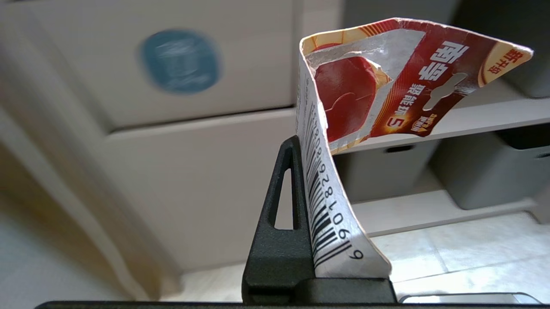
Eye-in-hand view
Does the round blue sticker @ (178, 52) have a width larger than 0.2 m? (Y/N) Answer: N
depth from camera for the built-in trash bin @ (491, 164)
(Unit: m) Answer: 0.738
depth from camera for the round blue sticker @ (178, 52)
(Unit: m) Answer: 0.358
